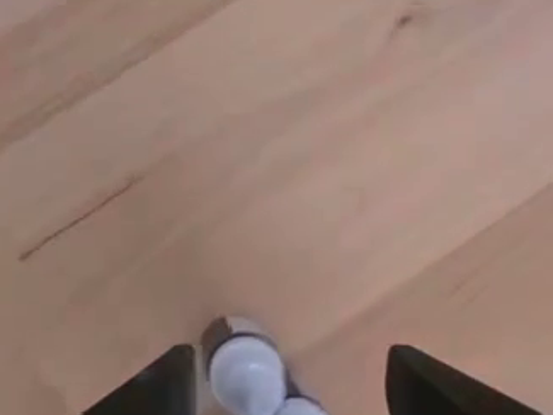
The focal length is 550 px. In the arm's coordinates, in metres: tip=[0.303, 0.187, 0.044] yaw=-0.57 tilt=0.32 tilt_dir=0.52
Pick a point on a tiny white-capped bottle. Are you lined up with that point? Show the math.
Tiny white-capped bottle: at (242, 361)
Spot straight below the gripper: (259, 355)
Gap right in the image ≈ -0.004 m
Gap up in the image ≈ -0.001 m
Image right, in the arm's axes = (cos(yaw), sin(yaw)) = (cos(-0.57), sin(-0.57)) = (0.842, -0.540)
Image up, in the arm's axes = (-sin(yaw), cos(yaw)) = (0.540, 0.842)
Move = gap right · image right + gap up · image up = -0.004 · (0.842, -0.540) + (-0.001) · (0.540, 0.842) = (-0.004, 0.001) m
Goal = tip + move = (0.303, 0.187) + (-0.004, 0.001) = (0.299, 0.188) m
Distance to move = √((-0.004)² + 0.001²) = 0.004 m
Lined up (within 0.02 m)? 0.004 < 0.02, so yes
